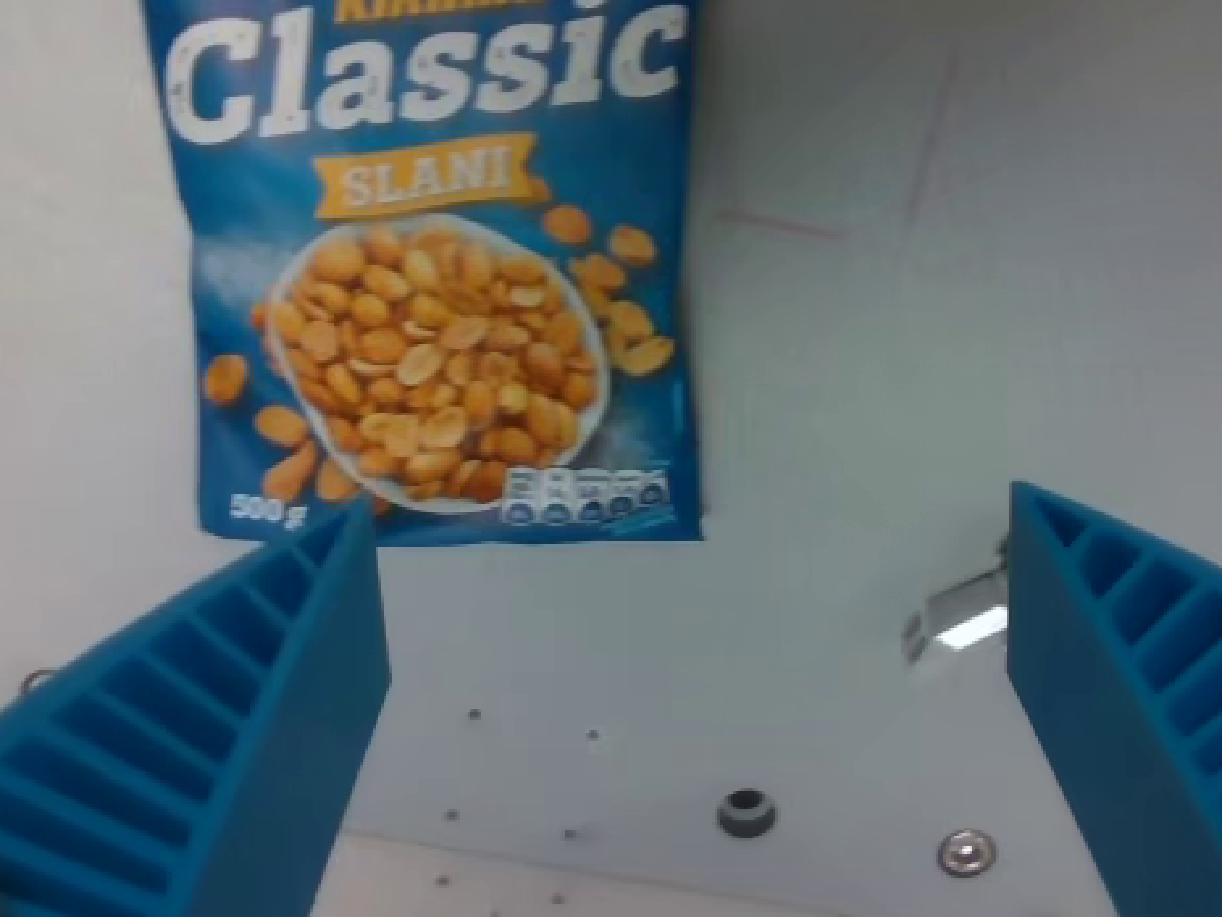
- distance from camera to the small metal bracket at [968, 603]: 454 millimeters
